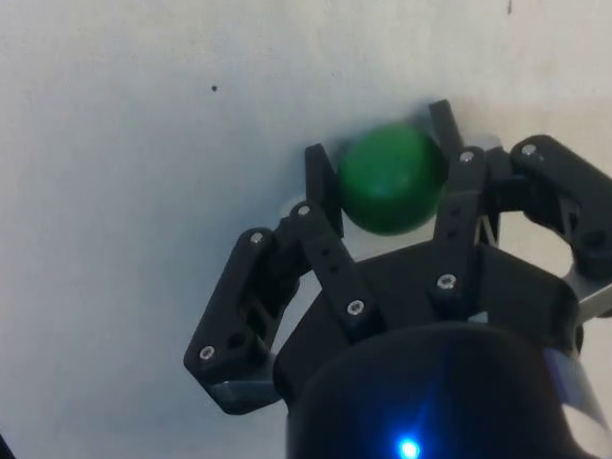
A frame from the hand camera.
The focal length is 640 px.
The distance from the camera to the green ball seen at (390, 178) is 9 inches.
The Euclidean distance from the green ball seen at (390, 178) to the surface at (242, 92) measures 3 inches.
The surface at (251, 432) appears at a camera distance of 15 inches.
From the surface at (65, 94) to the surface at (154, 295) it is 4 inches.
